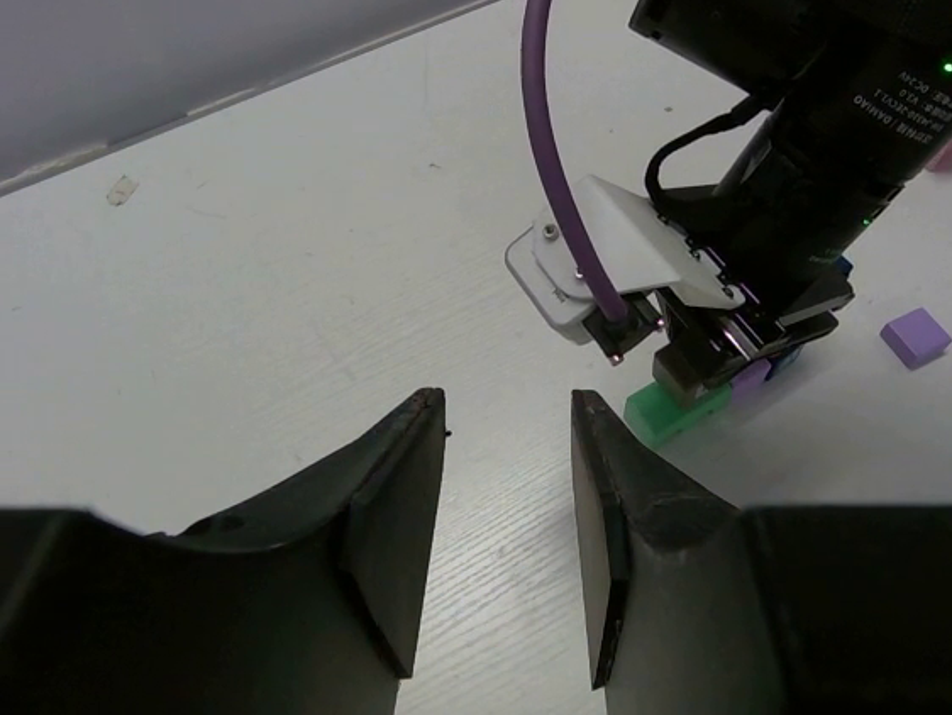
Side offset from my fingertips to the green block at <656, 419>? right: 8.0 centimetres
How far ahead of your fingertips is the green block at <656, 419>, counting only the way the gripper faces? 12.8 centimetres
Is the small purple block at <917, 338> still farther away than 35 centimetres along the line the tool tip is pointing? nope
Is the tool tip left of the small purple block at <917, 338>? yep
